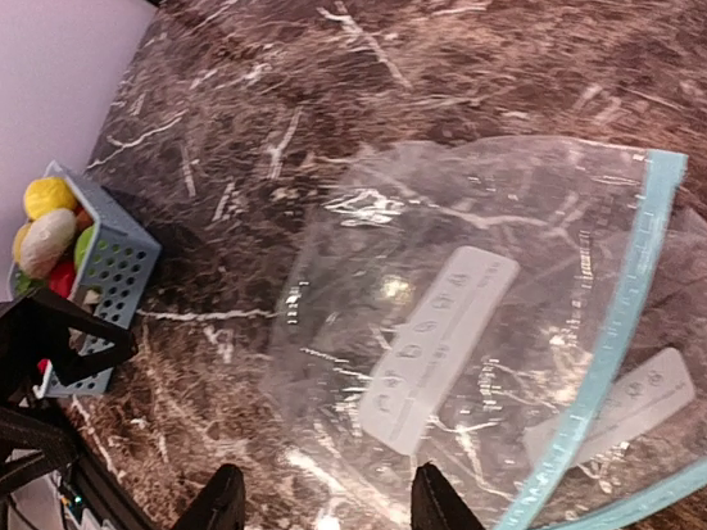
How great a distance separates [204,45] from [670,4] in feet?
1.69

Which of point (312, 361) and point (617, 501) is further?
point (312, 361)

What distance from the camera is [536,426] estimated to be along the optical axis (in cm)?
19.2

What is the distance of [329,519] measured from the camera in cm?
25.5

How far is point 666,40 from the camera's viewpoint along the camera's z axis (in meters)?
0.20

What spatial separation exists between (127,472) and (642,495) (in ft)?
1.46

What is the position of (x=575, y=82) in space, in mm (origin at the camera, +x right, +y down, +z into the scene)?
(140, -113, 236)

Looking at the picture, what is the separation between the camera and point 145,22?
27.50 inches

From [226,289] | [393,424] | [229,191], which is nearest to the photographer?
[393,424]

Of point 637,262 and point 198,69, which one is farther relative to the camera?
point 198,69

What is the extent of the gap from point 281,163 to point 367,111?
0.282 feet

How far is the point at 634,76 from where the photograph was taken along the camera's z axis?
0.705 feet

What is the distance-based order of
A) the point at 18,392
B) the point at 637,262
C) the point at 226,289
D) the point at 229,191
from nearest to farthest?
1. the point at 637,262
2. the point at 18,392
3. the point at 226,289
4. the point at 229,191

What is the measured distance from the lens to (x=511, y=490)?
191mm

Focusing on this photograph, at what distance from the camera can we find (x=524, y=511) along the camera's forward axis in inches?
6.84

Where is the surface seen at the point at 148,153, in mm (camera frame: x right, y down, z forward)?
(-260, -142, 504)

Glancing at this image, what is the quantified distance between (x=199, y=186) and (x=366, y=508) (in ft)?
1.08

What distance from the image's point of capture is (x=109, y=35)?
64.7cm

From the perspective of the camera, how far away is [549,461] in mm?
174

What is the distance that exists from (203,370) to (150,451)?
11.4 centimetres

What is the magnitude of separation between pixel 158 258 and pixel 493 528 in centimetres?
39.0

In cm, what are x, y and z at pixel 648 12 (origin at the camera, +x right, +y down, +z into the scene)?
(19.9, -16.6, 21.4)

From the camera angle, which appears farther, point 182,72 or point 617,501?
point 182,72
